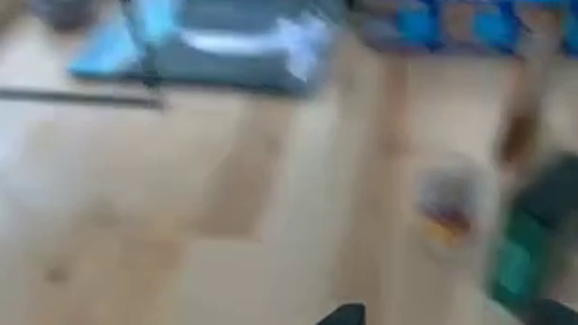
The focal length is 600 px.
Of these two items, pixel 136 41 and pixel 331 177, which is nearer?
pixel 331 177

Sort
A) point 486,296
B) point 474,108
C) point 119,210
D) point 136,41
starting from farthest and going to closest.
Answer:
point 136,41, point 474,108, point 119,210, point 486,296

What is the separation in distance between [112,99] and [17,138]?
0.255 feet

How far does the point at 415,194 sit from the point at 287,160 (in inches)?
3.93

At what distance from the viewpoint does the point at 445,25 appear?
538 mm

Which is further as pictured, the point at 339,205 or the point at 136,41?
the point at 136,41

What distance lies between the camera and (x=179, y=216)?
0.420 metres

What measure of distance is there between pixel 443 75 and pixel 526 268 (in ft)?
0.862

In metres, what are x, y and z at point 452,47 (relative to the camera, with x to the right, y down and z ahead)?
(0.151, -0.106, 0.548)

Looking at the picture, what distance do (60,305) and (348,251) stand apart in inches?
6.83

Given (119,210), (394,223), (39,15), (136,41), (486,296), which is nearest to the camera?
(486,296)

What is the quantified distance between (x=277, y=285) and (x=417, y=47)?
291 mm

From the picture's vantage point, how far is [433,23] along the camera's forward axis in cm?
53.9

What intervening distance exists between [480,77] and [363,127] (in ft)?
0.417

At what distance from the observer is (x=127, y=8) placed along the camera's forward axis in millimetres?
646

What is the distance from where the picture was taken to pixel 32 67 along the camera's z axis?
0.585 metres

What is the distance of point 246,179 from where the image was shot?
442 mm

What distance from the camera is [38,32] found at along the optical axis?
63.3 centimetres

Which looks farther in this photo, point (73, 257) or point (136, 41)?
point (136, 41)

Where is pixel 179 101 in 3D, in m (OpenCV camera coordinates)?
(-0.088, -0.049, 0.526)

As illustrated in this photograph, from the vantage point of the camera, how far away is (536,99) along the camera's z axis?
15.87 inches

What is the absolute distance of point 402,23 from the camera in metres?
0.546

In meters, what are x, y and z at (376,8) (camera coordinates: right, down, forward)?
(0.079, -0.137, 0.547)
